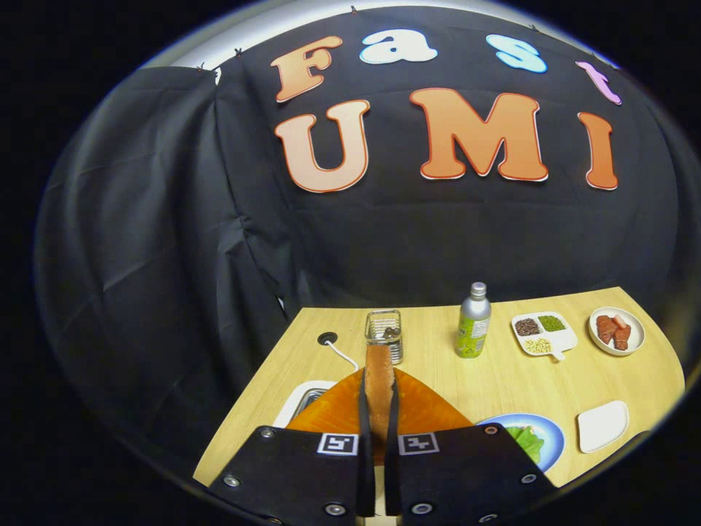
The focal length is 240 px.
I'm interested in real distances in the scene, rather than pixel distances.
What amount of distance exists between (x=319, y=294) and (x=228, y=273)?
382mm

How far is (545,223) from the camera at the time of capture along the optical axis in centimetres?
51.7

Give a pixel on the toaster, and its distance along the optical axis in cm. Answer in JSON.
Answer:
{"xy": [303, 399], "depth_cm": 24.8}

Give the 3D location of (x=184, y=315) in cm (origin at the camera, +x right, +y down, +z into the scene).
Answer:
(-53.5, 17.8, 60.8)

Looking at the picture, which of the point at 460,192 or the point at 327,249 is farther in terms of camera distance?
the point at 327,249

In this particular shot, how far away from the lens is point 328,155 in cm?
65.3

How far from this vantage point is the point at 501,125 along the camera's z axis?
0.432 m

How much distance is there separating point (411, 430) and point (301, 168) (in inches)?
31.02

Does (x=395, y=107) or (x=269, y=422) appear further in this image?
(x=395, y=107)

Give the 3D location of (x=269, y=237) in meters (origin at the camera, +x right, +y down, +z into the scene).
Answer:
(-0.311, -0.111, 0.879)

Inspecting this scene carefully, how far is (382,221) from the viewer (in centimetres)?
70.6

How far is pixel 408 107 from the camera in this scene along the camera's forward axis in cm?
49.9

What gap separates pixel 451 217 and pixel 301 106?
61.9 cm

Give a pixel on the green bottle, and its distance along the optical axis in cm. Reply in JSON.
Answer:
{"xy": [472, 321], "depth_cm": 39.7}

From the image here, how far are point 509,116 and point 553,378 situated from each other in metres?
0.737

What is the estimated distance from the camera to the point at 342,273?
862mm

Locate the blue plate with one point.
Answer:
[555,437]

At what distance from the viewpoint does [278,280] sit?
0.933 m

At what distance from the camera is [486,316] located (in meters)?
0.384

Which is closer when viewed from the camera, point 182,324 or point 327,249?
point 182,324
